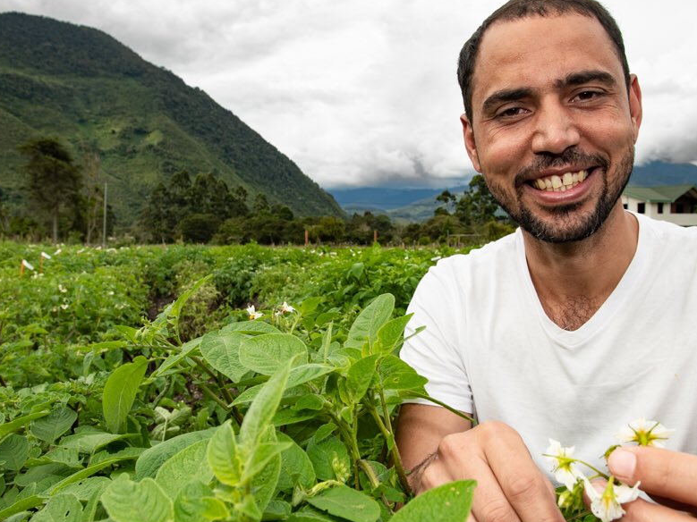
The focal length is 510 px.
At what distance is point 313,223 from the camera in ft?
168

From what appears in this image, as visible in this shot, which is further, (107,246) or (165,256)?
(107,246)

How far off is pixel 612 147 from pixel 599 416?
33.2 inches

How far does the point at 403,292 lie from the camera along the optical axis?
4.57 metres

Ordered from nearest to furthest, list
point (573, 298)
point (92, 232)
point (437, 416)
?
point (437, 416), point (573, 298), point (92, 232)

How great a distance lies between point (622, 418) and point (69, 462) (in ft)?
4.64

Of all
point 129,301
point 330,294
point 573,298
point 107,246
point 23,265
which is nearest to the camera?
point 573,298

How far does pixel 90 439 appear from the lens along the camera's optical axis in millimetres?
872

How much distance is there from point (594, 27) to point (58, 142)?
61051mm

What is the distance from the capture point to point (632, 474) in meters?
0.57

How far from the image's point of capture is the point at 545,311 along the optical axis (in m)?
1.66

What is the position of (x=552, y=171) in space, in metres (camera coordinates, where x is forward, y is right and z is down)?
(1.62, 0.66, -0.29)

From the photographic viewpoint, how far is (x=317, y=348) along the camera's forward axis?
1289mm

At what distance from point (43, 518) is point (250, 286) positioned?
32.1 feet

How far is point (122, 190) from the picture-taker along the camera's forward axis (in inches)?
3128

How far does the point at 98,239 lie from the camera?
2136 inches

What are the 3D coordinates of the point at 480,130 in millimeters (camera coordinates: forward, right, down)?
(1761, 461, -449)

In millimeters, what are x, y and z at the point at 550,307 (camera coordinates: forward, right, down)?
(1681, 685, 156)

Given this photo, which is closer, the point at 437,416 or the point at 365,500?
the point at 365,500

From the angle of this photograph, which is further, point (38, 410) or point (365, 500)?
point (38, 410)

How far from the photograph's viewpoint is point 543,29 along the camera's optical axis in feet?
5.19

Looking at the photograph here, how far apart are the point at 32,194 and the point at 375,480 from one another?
61565mm

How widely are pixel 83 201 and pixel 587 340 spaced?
64.4 metres
